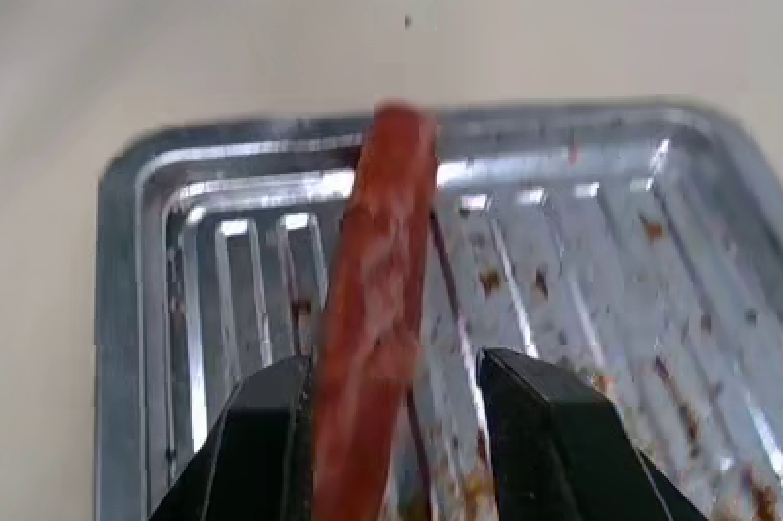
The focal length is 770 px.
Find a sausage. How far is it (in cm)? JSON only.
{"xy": [370, 322], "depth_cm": 12.2}
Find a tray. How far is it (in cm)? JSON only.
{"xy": [623, 243], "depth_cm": 16.1}
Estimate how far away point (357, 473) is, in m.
0.119
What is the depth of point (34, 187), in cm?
17.0
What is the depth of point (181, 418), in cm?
13.6
